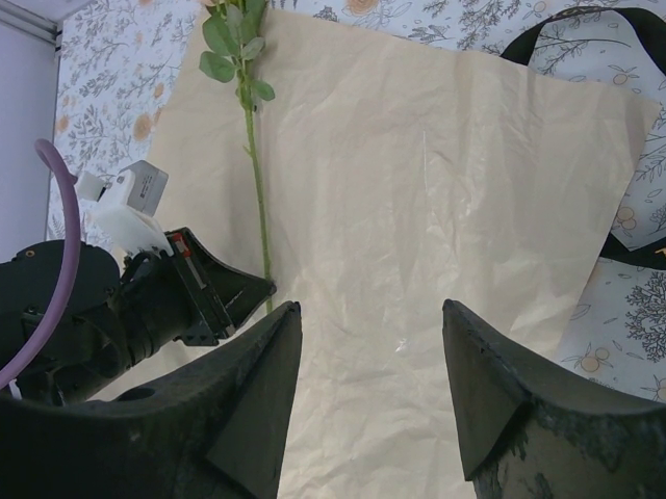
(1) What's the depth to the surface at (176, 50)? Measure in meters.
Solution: I'd estimate 0.610 m.
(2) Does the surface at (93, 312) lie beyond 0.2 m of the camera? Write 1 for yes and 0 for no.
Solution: 1
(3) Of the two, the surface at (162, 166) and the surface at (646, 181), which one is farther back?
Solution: The more distant is the surface at (162, 166).
